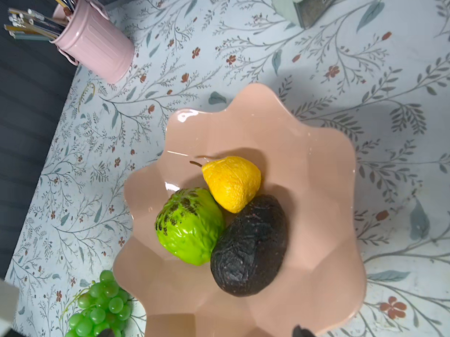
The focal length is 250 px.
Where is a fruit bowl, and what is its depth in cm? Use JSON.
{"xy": [323, 216], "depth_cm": 20.0}
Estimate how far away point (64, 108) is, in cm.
60.5
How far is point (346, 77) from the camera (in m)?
0.248
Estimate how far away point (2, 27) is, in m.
0.530
